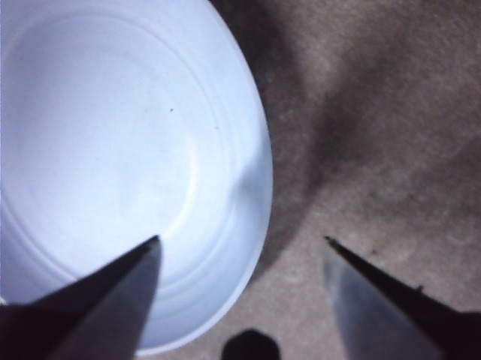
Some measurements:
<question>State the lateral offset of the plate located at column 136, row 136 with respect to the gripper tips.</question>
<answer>5.5 centimeters to the left.</answer>
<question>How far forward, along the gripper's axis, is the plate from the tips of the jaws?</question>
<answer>5.1 centimeters.</answer>
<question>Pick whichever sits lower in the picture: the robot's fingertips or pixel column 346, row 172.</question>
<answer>The robot's fingertips.</answer>
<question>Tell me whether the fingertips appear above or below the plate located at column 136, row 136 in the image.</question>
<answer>Below.</answer>
